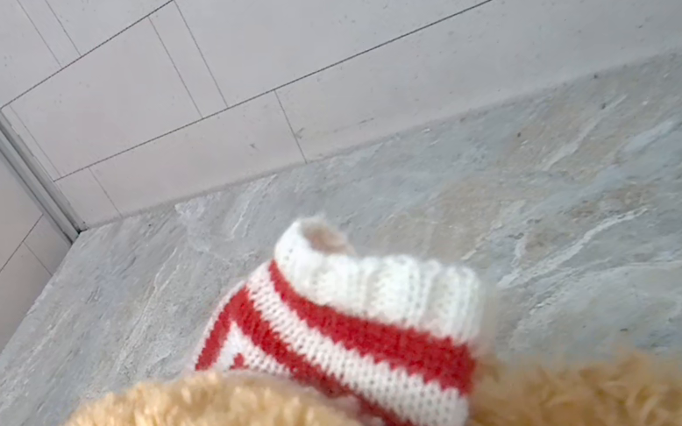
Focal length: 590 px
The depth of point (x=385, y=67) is 66 cm.
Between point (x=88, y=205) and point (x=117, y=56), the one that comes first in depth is point (x=117, y=56).
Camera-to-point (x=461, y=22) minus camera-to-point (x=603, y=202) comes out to 14 cm.
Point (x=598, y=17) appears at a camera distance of 60 cm.
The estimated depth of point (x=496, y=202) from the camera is 52 cm.
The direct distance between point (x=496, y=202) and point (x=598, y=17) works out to 17 cm.
